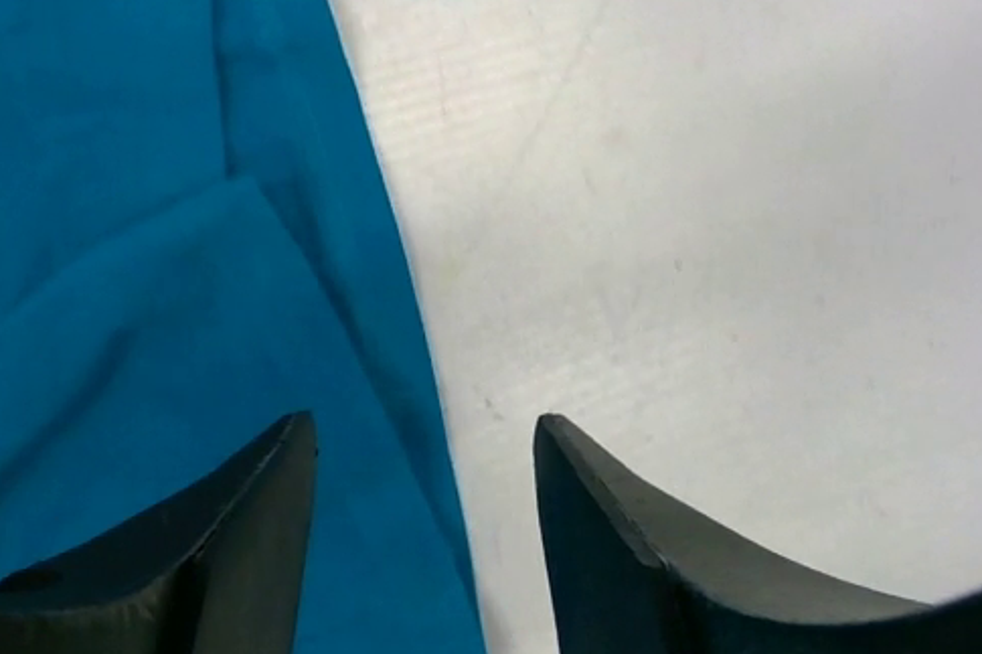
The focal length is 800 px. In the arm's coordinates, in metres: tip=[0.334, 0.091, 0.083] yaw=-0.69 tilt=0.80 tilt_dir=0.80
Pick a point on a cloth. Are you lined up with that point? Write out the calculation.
Cloth: pixel (84, 239)
Spot straight below the gripper: (406, 383)
Error right in the picture: about -0.083 m
Error up in the picture: about 0.039 m
Picture right, in the arm's axes = (cos(yaw), sin(yaw)) = (cos(-0.69), sin(-0.69)) = (0.771, -0.637)
Picture up, in the arm's axes = (-sin(yaw), cos(yaw)) = (0.637, 0.771)
Move = error right * picture right + error up * picture up = -0.083 * (0.771, -0.637) + 0.039 * (0.637, 0.771) = (-0.039, 0.083) m
Goal = tip + move = (0.334, 0.091) + (-0.039, 0.083) = (0.295, 0.174) m
Distance to move = sqrt((-0.039)^2 + 0.083^2) = 0.092 m
Lined up (within 0.02 m)? 0.092 >= 0.02, so no
